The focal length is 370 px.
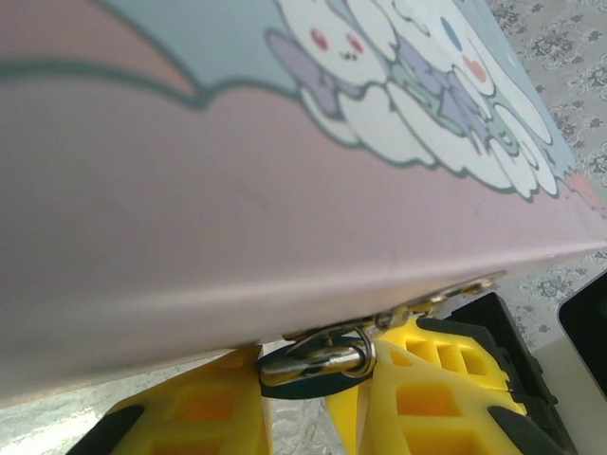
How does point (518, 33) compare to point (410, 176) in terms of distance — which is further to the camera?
point (518, 33)

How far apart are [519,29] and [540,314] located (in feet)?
1.30

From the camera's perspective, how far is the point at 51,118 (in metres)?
0.03

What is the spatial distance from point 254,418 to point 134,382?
134 mm

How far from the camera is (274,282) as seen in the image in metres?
0.04

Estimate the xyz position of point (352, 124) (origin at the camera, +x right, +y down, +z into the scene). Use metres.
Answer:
(0.008, -0.016, 0.058)

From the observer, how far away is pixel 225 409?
7.0cm

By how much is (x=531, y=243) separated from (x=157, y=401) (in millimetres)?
82

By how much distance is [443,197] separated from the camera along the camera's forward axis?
65 mm

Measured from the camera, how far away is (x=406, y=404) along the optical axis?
0.07m

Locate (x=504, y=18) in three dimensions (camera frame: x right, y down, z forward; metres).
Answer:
(0.289, -0.298, 0.525)

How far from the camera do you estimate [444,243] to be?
6.1 cm

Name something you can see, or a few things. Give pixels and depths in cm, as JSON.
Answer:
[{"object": "silvery shackle", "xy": [327, 356], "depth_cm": 7.6}, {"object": "cartoon-printed tin", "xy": [285, 190], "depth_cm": 4.5}]

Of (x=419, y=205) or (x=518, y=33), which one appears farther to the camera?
(x=518, y=33)

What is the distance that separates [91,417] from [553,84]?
60.8 centimetres

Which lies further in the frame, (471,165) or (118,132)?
(471,165)

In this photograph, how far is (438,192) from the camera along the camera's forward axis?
6.5 cm

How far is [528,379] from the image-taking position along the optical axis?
13.9cm
